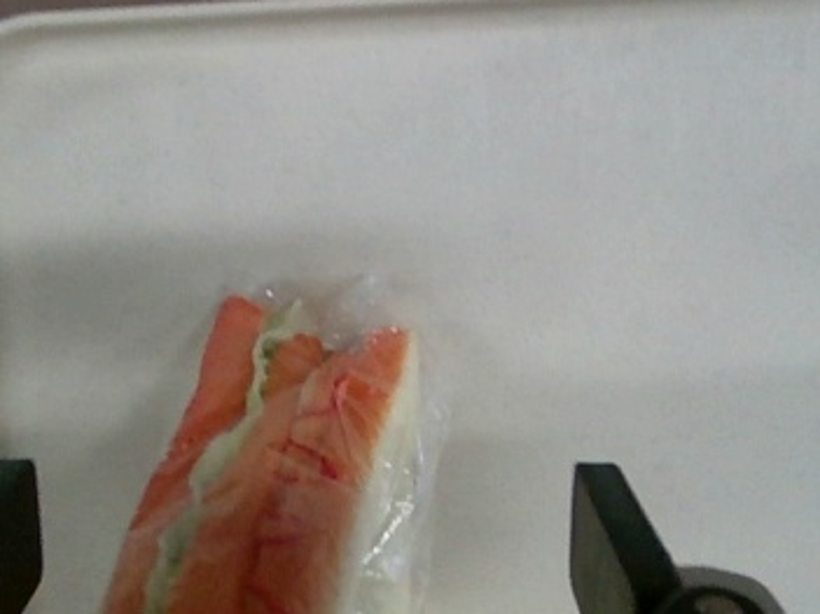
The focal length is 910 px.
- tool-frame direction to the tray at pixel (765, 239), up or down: up
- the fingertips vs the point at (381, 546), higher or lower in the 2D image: higher
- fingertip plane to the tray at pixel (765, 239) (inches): 3.5
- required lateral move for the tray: right
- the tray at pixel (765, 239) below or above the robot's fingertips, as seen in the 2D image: above
